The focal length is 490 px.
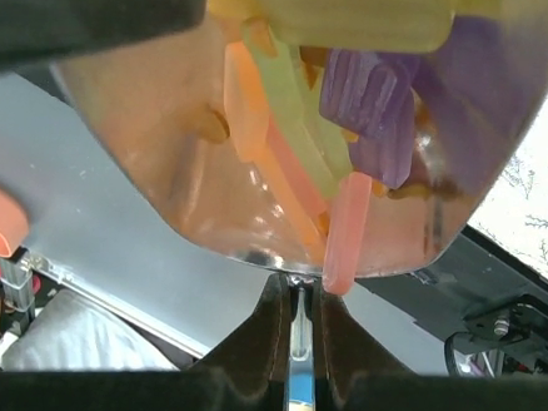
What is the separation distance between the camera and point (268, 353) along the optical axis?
85 millimetres

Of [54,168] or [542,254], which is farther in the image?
[54,168]

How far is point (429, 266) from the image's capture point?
1.180ft

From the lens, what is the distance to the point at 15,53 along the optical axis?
48 millimetres

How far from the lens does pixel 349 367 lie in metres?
0.08

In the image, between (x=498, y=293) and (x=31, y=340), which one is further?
(x=31, y=340)

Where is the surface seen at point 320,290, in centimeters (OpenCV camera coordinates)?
(1.2, 2.1, 12.2)

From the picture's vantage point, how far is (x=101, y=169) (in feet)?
1.45

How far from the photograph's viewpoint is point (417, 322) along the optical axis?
1.411 ft

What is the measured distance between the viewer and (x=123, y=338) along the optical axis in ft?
3.04

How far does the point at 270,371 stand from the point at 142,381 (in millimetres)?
44

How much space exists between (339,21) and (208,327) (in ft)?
2.04

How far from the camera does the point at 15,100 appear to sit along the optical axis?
1.350 feet

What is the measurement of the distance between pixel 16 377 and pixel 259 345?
0.06 metres

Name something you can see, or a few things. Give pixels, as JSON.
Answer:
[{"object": "purple block", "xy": [334, 80]}]

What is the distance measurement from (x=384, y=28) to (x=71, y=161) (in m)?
0.43

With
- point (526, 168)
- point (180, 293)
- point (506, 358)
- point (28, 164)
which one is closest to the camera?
point (526, 168)

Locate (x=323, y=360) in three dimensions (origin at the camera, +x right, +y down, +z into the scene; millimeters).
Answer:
(8, 26, 81)
